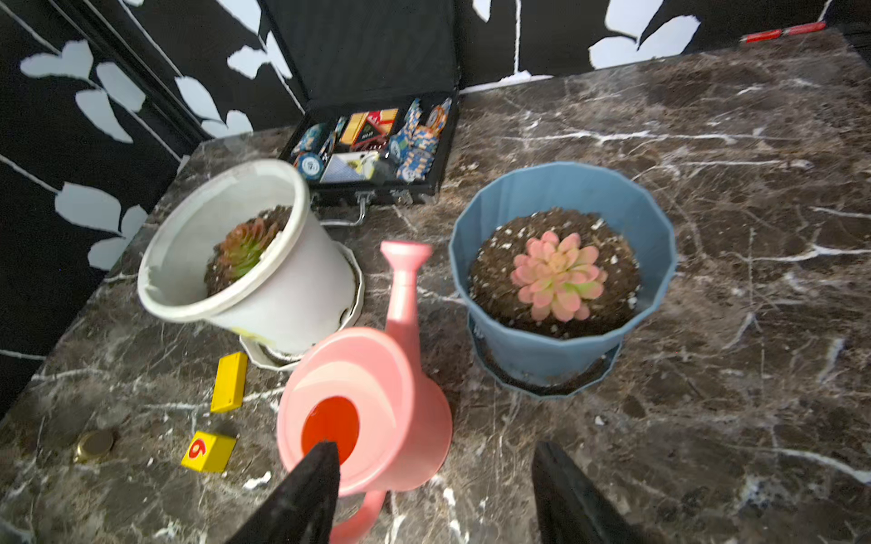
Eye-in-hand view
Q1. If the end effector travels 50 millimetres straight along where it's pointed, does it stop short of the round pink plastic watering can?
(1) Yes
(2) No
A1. 1

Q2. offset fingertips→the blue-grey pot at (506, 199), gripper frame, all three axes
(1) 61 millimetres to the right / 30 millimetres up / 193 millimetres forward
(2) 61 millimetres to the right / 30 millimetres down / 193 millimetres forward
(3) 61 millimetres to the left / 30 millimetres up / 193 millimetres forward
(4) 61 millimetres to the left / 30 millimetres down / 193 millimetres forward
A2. 1

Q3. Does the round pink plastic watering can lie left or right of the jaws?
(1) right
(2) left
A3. 2

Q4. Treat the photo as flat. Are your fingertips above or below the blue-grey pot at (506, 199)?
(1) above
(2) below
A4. 2

